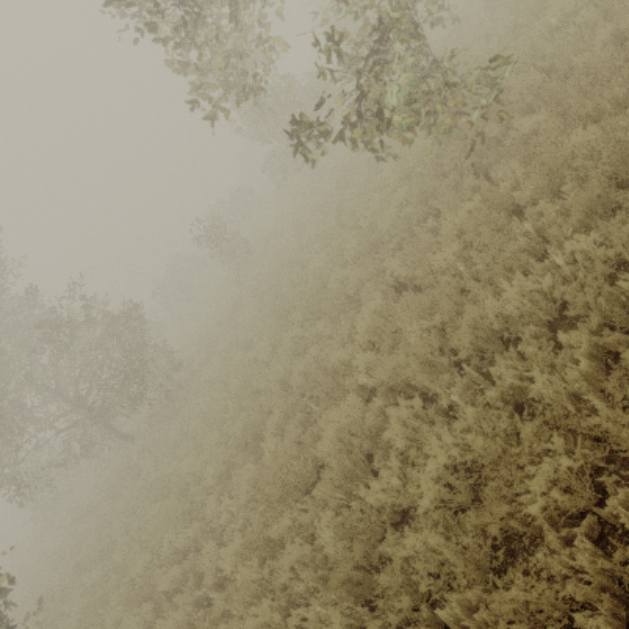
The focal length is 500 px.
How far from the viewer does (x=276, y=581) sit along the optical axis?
7.15 meters

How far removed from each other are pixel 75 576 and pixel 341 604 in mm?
14351

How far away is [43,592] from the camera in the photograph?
19261 millimetres

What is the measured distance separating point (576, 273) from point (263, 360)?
908cm

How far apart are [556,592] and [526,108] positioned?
7.17 metres

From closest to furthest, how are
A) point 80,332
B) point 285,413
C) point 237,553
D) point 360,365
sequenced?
point 360,365 < point 237,553 < point 285,413 < point 80,332

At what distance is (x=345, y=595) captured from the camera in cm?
532

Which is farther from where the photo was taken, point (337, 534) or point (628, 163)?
point (337, 534)

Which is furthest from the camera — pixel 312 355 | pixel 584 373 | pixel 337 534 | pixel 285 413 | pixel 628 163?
pixel 312 355

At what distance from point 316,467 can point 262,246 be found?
1551 cm

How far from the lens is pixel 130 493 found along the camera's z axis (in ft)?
55.4

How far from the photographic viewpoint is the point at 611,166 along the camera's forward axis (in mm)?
5468

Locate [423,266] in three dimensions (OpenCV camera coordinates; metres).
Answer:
(1.73, -0.79, 7.78)

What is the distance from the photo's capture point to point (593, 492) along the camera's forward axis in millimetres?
4032

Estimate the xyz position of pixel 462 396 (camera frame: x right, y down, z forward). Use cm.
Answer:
(166, 88, 562)

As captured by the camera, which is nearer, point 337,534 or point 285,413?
point 337,534

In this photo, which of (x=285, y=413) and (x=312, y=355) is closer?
(x=285, y=413)

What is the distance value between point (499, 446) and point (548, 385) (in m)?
0.69

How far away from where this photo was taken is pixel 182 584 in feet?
32.5

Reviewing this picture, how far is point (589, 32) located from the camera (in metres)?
7.02

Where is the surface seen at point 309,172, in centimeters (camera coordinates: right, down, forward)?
(-22, -672, 2285)

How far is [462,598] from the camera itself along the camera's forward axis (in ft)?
14.3

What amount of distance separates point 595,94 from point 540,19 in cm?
370
